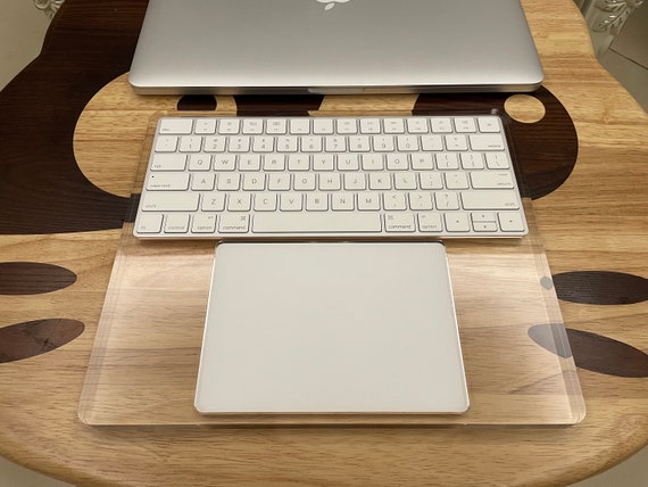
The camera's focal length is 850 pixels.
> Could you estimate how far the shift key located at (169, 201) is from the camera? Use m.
0.616
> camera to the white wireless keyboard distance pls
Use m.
0.626
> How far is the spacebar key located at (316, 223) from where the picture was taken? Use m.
0.605
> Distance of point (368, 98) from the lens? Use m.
0.684
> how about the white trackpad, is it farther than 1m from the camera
no
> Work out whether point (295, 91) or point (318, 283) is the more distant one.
point (295, 91)
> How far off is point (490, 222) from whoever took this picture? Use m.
0.607
